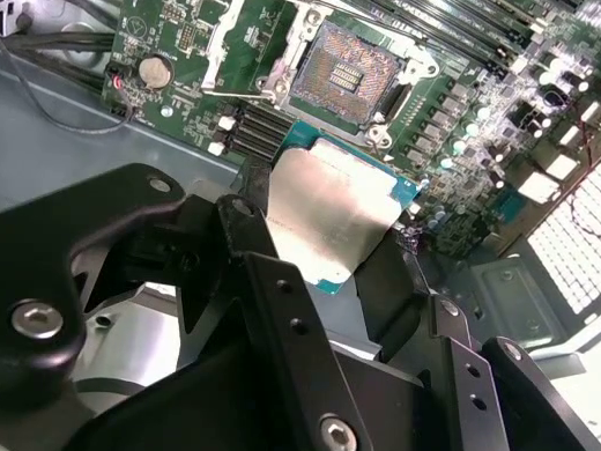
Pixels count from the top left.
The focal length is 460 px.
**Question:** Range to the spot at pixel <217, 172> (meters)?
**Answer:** 0.322 meters

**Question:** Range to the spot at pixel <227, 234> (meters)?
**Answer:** 0.101 meters

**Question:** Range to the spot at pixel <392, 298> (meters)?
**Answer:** 0.132 meters

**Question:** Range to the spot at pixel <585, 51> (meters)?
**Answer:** 0.290 meters

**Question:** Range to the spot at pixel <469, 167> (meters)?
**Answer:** 0.336 meters

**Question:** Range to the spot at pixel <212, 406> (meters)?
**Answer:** 0.067 meters

